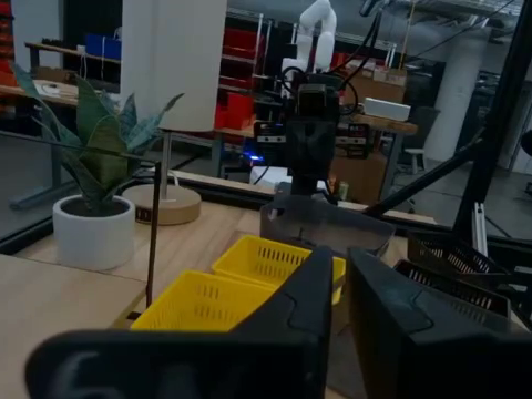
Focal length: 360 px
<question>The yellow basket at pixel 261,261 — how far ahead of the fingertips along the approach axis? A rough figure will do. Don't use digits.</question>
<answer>three hundred sixty-nine millimetres</answer>
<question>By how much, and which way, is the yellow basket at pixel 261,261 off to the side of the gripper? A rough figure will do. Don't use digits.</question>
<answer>left: eighty-six millimetres</answer>
